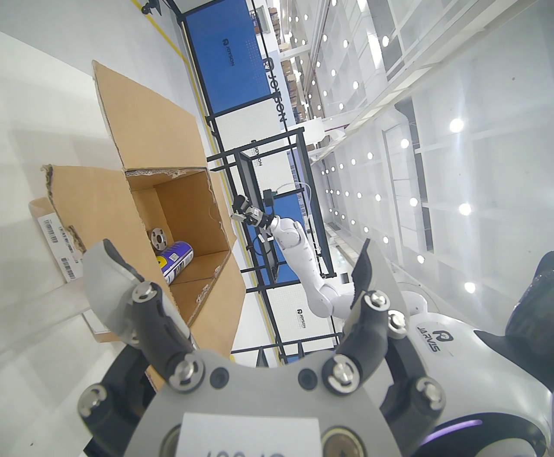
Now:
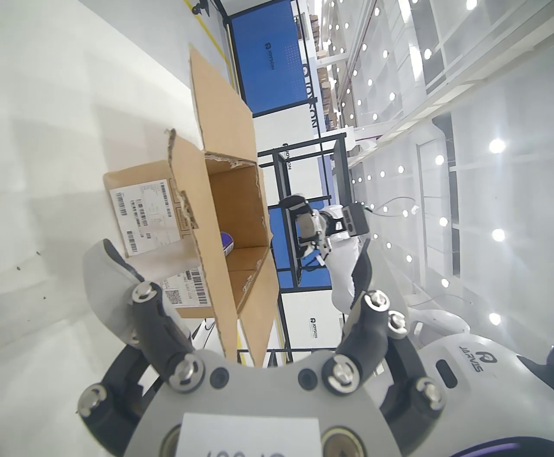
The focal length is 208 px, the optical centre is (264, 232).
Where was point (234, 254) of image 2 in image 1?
[195, 263]
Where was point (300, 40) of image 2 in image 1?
[258, 34]
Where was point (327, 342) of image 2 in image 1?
[315, 330]
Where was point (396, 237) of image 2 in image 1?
[372, 221]
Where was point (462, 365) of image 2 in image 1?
[419, 346]
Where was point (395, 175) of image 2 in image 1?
[365, 162]
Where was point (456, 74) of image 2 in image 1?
[414, 59]
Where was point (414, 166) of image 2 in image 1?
[382, 152]
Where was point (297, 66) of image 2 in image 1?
[257, 61]
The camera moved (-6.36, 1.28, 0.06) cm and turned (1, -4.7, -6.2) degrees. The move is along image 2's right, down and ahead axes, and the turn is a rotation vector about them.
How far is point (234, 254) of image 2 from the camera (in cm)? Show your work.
Match in image 1: (195, 263)
Lens distortion: small
Without the rotation = (195, 263) rotated by (-1, 4.7, 6.2) degrees = (210, 259)
Disparity in x = 210 − 234 = -24 px
Pixels from centre = 210 − 264 = -54 px
Depth = (focal length × move right − pixels from centre × move ahead) ÷ disparity = (208 × (-6.36) − (-54) × 0.06) ÷ (-24) = (-1322.88 − (-3.24)) ÷ (-24) = -1319.64 ÷ (-24) = 55.0 cm
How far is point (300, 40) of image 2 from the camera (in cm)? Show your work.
Match in image 1: (258, 34)
Lens distortion: too large to triangulate
Depth by eye ≈ 278.9 cm
